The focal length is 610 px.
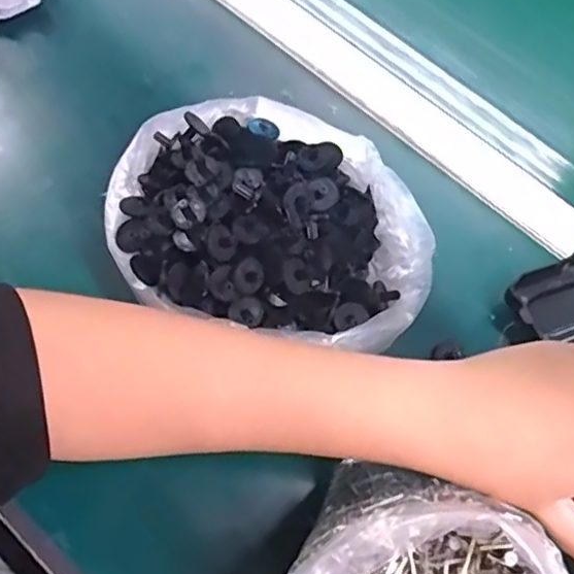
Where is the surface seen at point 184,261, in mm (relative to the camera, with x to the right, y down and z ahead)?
(-58, -15, 346)

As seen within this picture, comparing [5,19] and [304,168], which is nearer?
[304,168]

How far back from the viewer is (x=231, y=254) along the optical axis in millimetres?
336

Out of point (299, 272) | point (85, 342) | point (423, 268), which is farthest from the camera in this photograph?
point (423, 268)

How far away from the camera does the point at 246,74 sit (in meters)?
0.45

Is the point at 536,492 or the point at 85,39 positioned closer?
the point at 536,492

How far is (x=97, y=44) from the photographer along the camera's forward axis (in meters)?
0.45

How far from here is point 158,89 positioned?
43.5cm

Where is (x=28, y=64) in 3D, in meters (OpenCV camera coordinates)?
(-0.190, -0.164, 0.440)

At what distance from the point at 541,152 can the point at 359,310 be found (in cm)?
20.7

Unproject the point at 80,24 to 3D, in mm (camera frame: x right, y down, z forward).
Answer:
(-157, -200, 455)

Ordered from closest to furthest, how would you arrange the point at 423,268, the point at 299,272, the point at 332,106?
1. the point at 299,272
2. the point at 423,268
3. the point at 332,106

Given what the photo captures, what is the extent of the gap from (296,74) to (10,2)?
22.0cm

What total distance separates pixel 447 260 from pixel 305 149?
12.4 centimetres

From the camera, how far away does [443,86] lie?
0.47m

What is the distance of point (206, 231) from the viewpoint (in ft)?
1.10

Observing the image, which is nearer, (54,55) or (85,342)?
(85,342)

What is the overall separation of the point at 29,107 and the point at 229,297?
0.23 m

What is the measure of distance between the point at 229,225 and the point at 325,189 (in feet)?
0.21

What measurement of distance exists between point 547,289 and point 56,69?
0.38 meters

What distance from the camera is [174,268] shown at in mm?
341

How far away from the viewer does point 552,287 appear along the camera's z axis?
0.39 m

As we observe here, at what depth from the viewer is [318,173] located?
0.37 m
